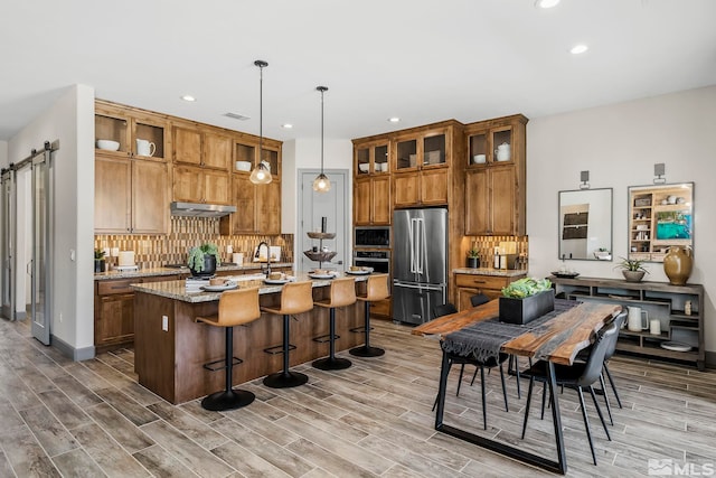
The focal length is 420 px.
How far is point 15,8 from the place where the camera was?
10.2ft

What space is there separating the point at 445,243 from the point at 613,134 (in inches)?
98.5

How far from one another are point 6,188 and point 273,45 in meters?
6.12

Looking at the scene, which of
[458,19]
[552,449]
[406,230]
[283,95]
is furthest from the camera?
[406,230]

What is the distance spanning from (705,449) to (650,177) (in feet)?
10.9

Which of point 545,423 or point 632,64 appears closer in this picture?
point 545,423

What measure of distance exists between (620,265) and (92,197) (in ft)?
20.8

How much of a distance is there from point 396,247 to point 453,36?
357 centimetres

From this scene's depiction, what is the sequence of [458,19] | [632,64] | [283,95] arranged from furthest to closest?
[283,95] → [632,64] → [458,19]

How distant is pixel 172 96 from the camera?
16.6 feet

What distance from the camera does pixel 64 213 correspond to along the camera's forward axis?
194 inches

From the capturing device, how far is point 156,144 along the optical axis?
19.2 ft

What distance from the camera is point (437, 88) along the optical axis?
4770mm

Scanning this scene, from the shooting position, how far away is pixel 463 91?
4840 millimetres

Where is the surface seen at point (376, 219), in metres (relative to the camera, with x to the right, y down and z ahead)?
(0.30, -0.31, 6.91)

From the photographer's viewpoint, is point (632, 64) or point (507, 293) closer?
point (507, 293)

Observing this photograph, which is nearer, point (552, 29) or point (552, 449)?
point (552, 449)

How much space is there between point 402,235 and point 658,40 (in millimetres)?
3843

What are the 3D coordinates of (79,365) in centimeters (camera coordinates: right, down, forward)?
(-295, 134, 447)

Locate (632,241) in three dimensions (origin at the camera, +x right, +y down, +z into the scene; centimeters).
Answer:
(335, 3, 513)

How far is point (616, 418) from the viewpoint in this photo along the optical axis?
322cm

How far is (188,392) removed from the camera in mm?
3496

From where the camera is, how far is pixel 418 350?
199 inches
